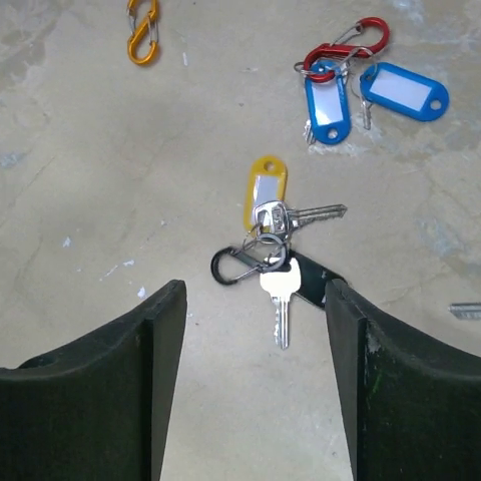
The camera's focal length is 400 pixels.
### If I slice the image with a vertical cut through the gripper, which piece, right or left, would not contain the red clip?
Left

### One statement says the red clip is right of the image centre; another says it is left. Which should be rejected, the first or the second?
The second

